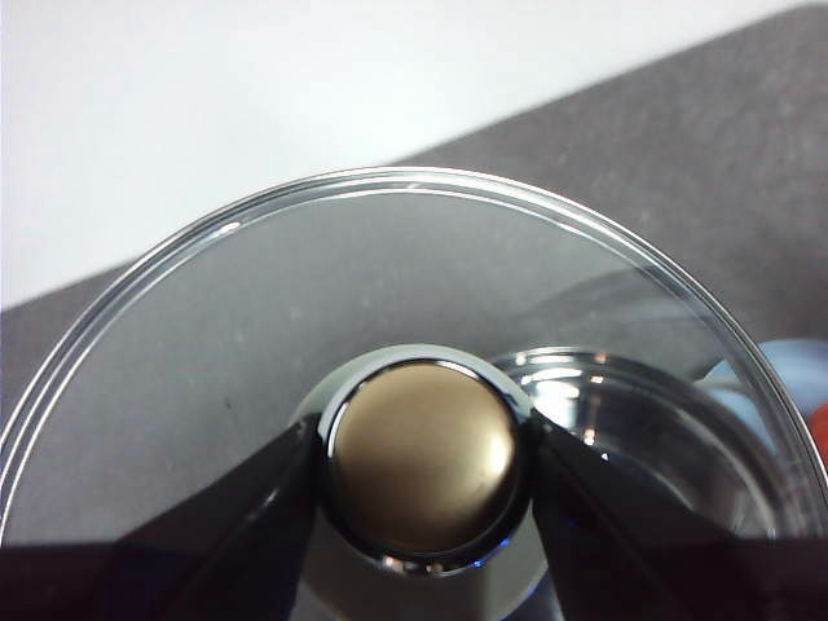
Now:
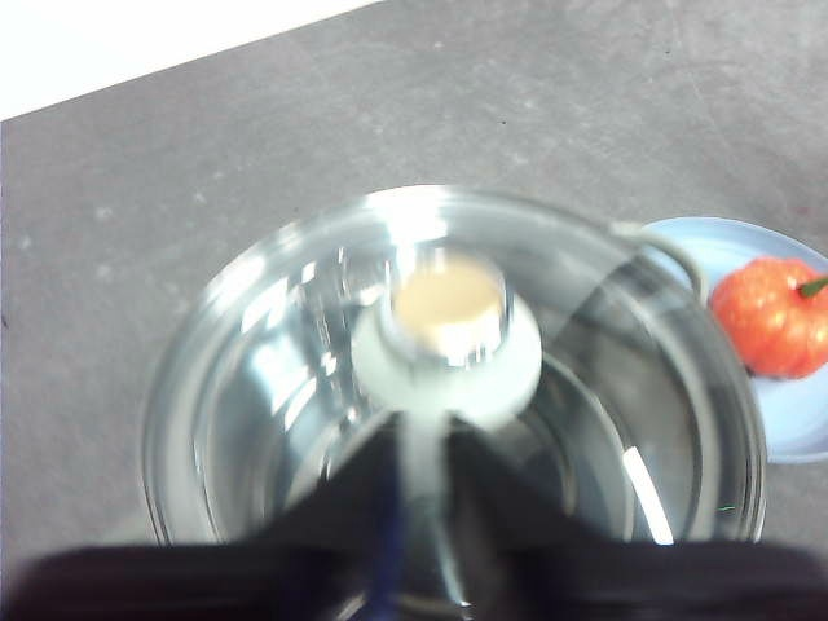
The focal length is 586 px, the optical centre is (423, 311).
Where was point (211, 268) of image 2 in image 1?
hidden
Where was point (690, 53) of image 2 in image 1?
[803, 164]
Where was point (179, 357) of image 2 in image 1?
hidden
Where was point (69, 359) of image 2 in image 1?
hidden
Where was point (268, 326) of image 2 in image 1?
hidden
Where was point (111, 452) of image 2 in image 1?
hidden
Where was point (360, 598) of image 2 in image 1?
on the gripper
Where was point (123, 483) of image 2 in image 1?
hidden
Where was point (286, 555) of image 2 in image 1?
on the gripper
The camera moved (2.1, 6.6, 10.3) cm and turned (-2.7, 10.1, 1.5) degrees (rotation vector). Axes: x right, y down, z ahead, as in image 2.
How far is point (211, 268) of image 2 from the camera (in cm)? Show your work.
Same point in image 1: hidden, so can't triangulate
Depth ≈ 46.7 cm
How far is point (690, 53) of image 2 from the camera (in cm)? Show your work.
Same point in image 1: (803, 164)
Lens distortion: small
Corrected for the turn = (803, 164) rotated by (2.7, -10.1, -1.5) degrees = (670, 141)
Parallax in y = 141 - 53 = 88 px
Pixels from centre = 141 - 311 = -170 px
Depth = (focal length × move down - pixels from centre × move ahead) / parallax = (586 × 6.6 - (-170) × 10.3) / 88 = (3867.6 - (-1751)) / 88 = 5618.6 / 88 = 63.8 cm
